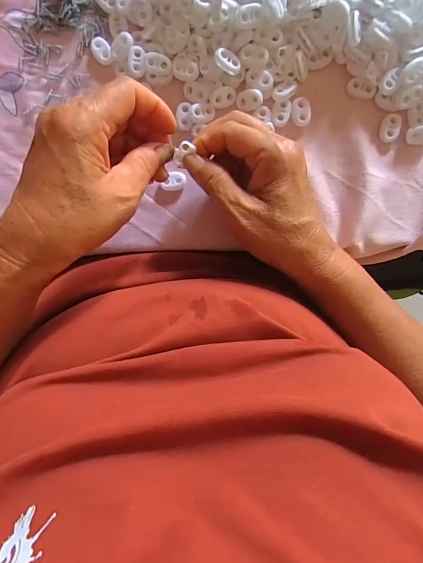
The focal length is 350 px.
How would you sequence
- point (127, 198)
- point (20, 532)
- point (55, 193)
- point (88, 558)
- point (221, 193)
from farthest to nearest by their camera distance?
point (221, 193) → point (127, 198) → point (55, 193) → point (20, 532) → point (88, 558)

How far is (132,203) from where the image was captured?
0.220 meters

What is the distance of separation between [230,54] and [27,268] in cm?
21.9

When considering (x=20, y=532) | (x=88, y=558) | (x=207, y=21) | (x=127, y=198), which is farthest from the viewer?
(x=207, y=21)

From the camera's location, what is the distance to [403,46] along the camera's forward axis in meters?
0.266

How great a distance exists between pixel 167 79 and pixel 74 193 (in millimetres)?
159

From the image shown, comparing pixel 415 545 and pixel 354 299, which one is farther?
pixel 354 299

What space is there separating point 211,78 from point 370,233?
0.184 meters

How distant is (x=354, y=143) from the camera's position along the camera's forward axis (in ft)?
0.948

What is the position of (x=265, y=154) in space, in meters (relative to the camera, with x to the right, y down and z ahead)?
(0.035, -0.083, 0.230)

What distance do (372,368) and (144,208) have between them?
0.217 m

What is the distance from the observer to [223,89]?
28.6 centimetres

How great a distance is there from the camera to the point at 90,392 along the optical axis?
0.651 feet

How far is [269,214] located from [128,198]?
91 millimetres

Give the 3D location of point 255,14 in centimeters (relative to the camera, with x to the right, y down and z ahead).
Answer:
(3.3, -19.9, 26.2)

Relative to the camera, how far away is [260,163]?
23.4 centimetres

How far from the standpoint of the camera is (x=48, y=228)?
7.70 inches

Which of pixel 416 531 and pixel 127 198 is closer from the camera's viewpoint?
pixel 416 531

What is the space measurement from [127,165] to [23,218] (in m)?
0.070

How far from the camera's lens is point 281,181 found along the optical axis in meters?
0.229

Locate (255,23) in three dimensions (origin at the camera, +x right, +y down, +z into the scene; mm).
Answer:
(33, -195, 265)

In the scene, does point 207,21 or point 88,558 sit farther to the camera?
point 207,21

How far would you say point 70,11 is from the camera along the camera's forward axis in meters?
0.290
